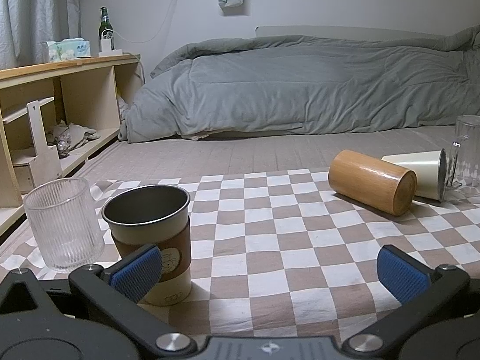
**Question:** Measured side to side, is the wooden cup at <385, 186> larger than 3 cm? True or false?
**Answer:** True

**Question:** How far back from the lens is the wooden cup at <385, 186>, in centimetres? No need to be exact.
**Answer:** 43 cm

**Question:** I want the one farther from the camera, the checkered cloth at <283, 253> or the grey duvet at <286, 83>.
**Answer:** The grey duvet

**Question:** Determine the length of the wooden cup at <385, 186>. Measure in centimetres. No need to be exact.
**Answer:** 13 cm

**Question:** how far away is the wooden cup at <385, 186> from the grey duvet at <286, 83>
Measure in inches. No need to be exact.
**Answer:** 33 in

